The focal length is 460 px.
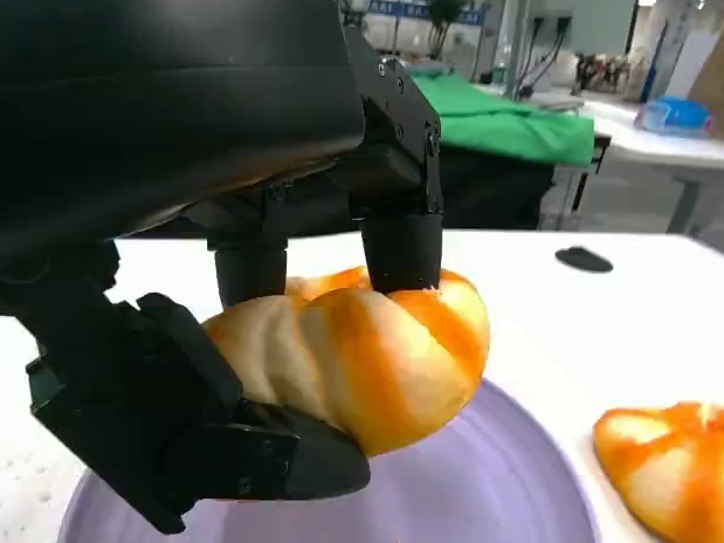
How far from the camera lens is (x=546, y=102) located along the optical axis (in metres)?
1.10

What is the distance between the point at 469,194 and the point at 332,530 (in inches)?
23.66

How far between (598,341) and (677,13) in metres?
6.24

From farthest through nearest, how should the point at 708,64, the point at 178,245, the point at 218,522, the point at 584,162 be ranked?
the point at 708,64
the point at 584,162
the point at 178,245
the point at 218,522

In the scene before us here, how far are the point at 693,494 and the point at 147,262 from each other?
0.40 m

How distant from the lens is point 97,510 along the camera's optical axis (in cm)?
17.3

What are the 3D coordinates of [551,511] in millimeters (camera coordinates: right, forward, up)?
(78, 187, -100)

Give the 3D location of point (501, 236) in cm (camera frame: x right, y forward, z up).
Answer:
(15.7, 51.6, 3.9)

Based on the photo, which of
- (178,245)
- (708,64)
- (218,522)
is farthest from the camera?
(708,64)

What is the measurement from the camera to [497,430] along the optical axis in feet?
0.75

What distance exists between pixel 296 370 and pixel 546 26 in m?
1.30

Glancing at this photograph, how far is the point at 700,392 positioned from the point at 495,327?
0.14m

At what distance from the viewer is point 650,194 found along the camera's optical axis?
84.1cm

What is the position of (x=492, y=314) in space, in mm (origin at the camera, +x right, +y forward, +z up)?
(103, 361, -34)

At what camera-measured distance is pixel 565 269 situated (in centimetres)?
44.9

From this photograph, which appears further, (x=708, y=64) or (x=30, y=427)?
(x=708, y=64)

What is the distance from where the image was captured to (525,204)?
0.73 m

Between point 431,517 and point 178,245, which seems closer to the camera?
point 431,517

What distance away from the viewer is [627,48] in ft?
3.02

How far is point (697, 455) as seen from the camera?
20.0 cm

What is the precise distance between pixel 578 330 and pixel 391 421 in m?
0.28

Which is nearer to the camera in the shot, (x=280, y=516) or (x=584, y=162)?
(x=280, y=516)

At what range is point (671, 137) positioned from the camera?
0.91m
